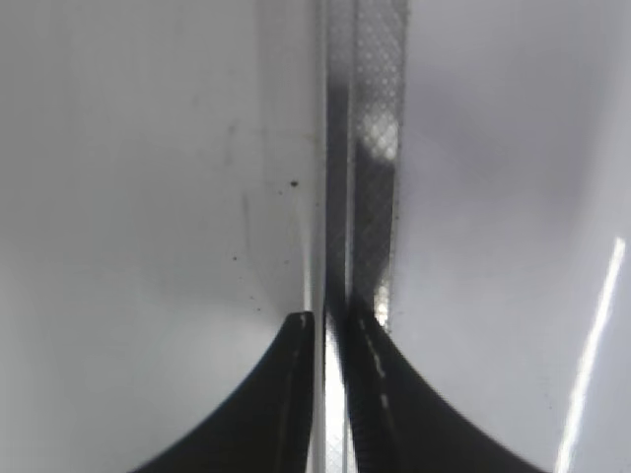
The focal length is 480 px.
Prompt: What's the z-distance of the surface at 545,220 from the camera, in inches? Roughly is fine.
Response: Approx. 4 inches.

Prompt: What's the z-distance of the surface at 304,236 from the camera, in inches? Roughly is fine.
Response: Approx. 5 inches.

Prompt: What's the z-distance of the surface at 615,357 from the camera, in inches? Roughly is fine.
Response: Approx. 5 inches.

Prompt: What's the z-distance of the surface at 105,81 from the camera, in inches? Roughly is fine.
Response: Approx. 4 inches.

